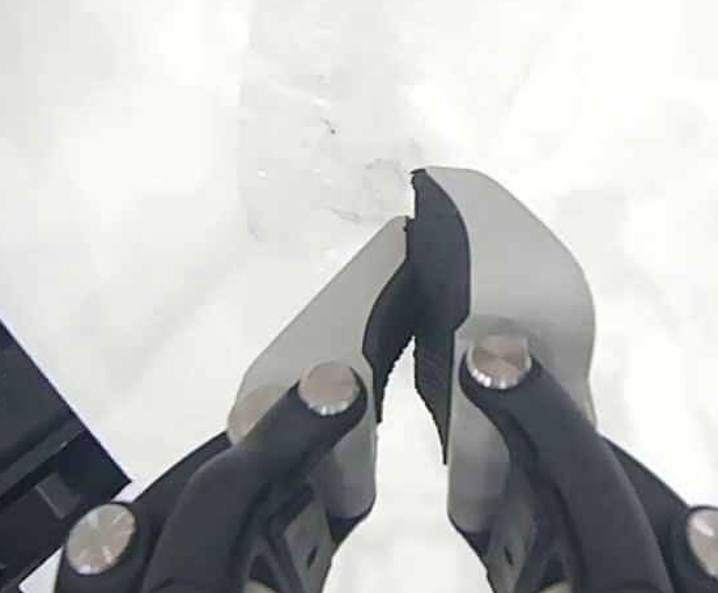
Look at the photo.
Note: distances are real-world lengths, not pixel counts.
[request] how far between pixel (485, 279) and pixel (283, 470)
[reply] Just about 41 mm.
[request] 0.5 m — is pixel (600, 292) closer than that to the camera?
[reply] yes
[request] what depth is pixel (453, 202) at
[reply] Around 108 mm.
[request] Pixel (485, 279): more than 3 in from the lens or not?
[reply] yes
